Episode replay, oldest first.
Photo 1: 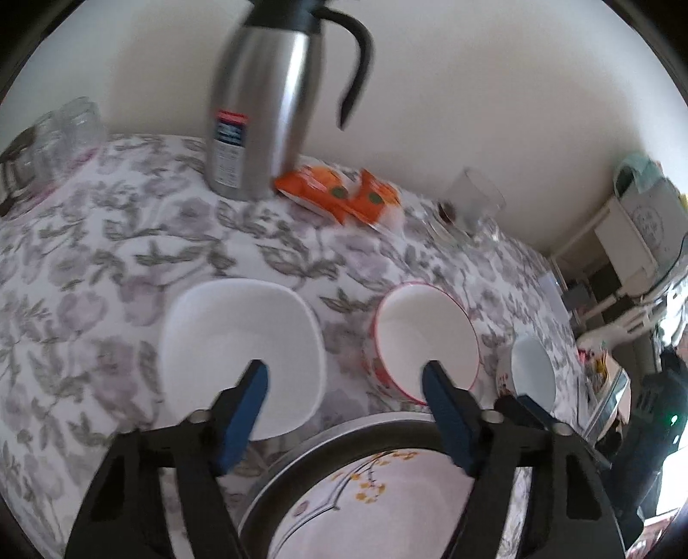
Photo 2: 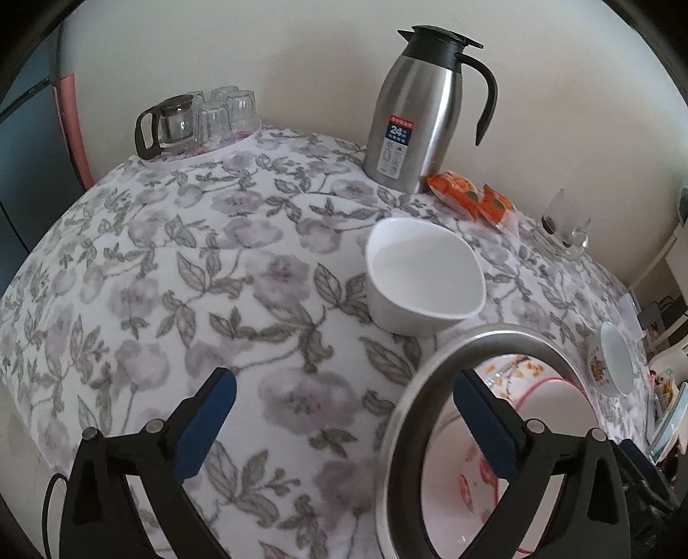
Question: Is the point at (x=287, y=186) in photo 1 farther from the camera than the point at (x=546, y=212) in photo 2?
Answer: Nope.

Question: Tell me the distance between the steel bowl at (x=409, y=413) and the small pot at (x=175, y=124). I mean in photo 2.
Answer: 58 cm.

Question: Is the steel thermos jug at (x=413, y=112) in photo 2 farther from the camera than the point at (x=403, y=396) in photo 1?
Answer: Yep.

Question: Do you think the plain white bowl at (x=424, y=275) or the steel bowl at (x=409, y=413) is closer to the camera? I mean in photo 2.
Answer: The steel bowl.

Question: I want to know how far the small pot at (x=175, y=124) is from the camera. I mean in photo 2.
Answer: 35 cm.

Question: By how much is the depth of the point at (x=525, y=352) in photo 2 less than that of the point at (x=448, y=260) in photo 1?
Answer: 19 cm.

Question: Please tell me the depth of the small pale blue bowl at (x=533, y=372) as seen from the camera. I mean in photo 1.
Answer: 29 cm.

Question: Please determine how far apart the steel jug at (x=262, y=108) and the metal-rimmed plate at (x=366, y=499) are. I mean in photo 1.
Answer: 36 cm.

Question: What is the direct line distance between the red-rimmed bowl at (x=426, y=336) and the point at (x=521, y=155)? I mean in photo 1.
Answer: 42 cm.

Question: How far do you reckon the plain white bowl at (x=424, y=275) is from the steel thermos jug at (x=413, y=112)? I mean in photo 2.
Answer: 23 cm.

